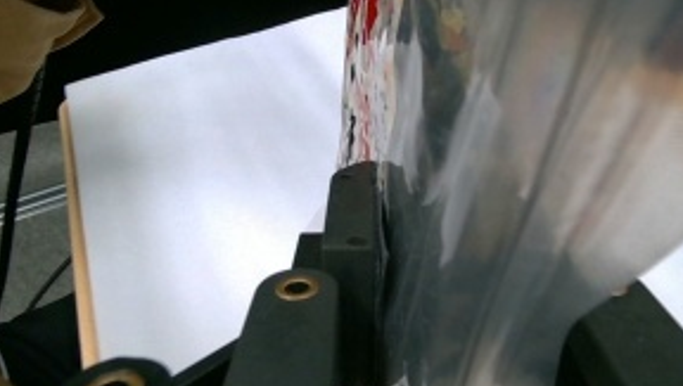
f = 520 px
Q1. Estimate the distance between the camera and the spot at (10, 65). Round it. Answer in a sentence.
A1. I'd say 39 cm.

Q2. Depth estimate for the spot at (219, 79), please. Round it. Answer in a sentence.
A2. I'd estimate 55 cm.

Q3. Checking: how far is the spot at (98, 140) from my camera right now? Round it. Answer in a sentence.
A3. The camera is 50 cm from the spot at (98, 140).

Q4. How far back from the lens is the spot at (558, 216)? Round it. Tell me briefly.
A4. 6 cm, roughly.

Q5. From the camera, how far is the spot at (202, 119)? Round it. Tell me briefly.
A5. Somewhere near 50 cm.

